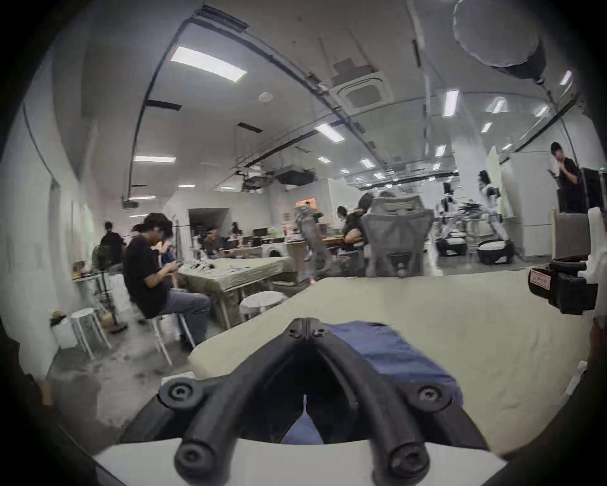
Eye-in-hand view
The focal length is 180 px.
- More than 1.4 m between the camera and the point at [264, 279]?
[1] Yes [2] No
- 1
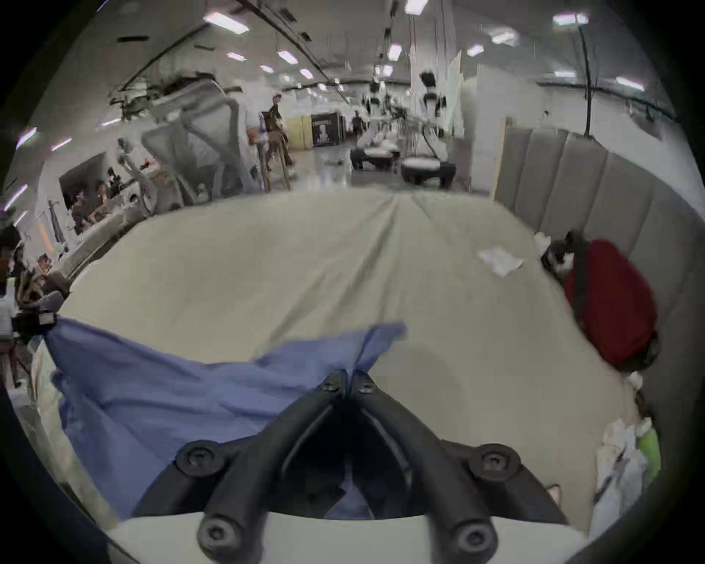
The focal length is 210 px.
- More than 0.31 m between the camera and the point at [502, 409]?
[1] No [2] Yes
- 1
